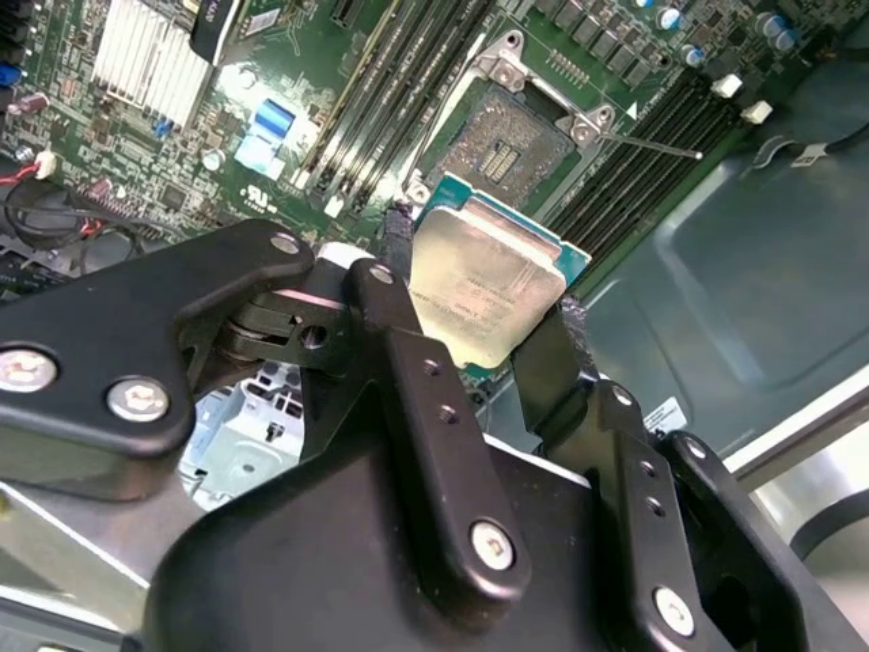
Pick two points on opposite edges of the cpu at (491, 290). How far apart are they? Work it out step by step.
Actual span ≈ 4.2 cm
Edge pixels: (413, 242), (541, 320)
Span in the image = √((541 − 413)² + (320 − 242)²) = 150 px
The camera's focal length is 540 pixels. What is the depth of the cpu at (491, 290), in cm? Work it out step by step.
Depth = focal length × actual span / span in the image = 540 × 4.2 / 150 = 15.1 cm
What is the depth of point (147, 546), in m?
0.058
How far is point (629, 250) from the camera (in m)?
0.295
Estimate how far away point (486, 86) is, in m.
0.247
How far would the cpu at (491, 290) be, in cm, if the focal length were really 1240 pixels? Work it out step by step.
Depth = focal length × actual span / span in the image = 1240 × 4.2 / 150 = 34.7 cm
